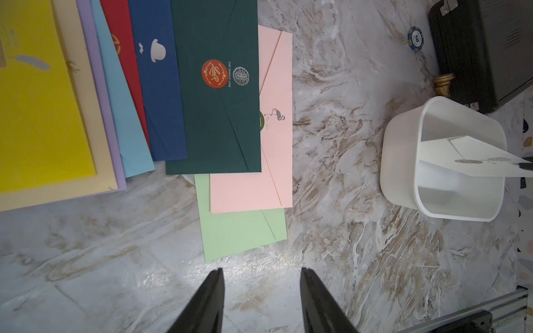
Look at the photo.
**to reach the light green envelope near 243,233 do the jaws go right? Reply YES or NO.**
NO

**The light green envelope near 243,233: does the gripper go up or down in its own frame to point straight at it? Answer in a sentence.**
For pointing at the light green envelope near 243,233, the required vertical shift in the tool frame is down.

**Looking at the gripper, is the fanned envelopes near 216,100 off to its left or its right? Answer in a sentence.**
The fanned envelopes near 216,100 lies to the gripper's left.

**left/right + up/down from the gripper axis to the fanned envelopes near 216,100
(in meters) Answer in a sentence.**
To center the fanned envelopes near 216,100 on the tool axis, the gripper moves 0.056 m to the left and 0.058 m up.

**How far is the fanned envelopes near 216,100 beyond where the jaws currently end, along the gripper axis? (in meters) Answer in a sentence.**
The forward offset of the fanned envelopes near 216,100 from the gripper's fingertips along the approach axis is 0.172 m.

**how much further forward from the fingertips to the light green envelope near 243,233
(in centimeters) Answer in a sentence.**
Measured along the approach axis, the fingertips are short of the light green envelope near 243,233 by 11.7 cm.

